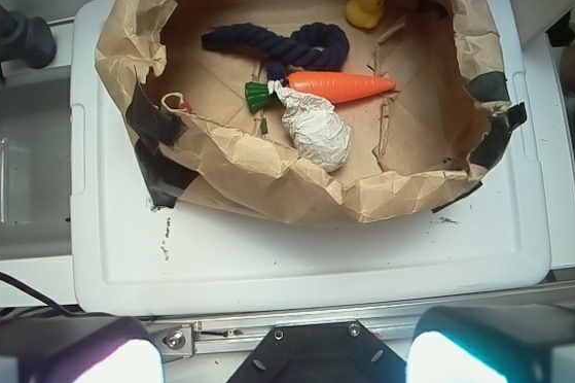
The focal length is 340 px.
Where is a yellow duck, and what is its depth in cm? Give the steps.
Position in the image: (365, 7)
Opposite edges: (346, 8), (383, 8)
Size in the image = 383 − 346 = 37 px
True size ≈ 3.2 cm
Depth = focal length × true size / size in the image = 340 × 3.2 / 37 = 29.4 cm
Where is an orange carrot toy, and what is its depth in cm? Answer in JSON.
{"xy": [337, 86], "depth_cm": 28.5}
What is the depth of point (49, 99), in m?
0.325
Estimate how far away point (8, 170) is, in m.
0.324
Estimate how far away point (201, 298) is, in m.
0.292
